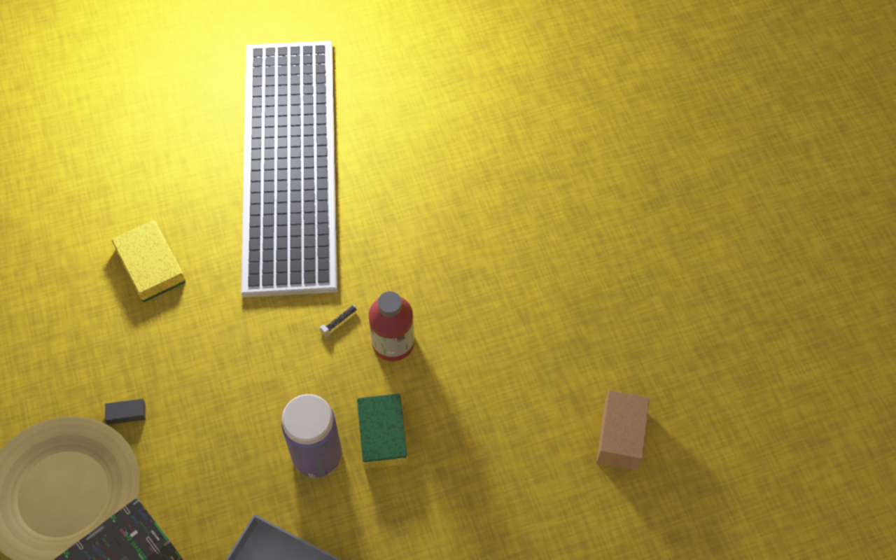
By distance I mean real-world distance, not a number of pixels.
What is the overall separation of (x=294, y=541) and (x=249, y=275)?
378 mm

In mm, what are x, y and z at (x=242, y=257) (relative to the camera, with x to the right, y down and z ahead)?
(-285, -32, 1654)

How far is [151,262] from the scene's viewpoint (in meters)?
1.634

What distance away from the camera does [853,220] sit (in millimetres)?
1698

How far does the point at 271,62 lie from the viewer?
5.949ft

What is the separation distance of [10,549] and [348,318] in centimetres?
51.3

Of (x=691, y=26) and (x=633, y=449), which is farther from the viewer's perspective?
(x=691, y=26)

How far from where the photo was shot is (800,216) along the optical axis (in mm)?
1701

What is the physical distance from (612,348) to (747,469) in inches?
9.22

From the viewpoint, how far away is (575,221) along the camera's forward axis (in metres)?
1.697

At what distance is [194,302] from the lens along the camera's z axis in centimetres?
163.4

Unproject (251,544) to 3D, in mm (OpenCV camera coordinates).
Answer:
(-242, 325, 1469)

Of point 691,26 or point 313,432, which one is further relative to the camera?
point 691,26

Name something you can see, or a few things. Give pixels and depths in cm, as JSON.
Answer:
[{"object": "jar", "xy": [311, 435], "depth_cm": 140.4}, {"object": "bottle", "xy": [391, 327], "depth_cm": 151.6}]

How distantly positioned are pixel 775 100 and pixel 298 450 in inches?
35.58

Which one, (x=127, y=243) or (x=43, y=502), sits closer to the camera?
(x=43, y=502)

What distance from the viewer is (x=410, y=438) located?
1.539 meters

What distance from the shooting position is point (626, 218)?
1700 mm
